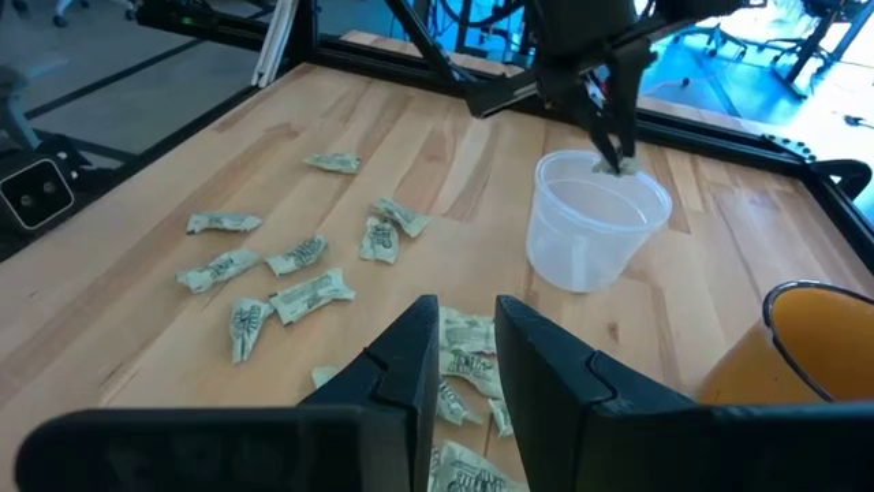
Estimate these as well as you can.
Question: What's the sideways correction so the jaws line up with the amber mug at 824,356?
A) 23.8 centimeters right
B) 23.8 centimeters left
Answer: A) 23.8 centimeters right

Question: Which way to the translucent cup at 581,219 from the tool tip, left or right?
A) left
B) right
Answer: B) right

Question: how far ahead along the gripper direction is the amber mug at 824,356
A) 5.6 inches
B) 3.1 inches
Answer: A) 5.6 inches

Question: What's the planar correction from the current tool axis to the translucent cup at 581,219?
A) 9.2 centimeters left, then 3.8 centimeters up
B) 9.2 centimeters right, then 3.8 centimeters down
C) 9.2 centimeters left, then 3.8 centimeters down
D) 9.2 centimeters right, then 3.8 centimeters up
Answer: B) 9.2 centimeters right, then 3.8 centimeters down

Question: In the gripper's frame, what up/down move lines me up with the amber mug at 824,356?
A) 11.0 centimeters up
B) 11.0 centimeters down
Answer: B) 11.0 centimeters down

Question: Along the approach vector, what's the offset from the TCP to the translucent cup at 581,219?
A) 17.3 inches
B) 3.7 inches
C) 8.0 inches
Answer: C) 8.0 inches

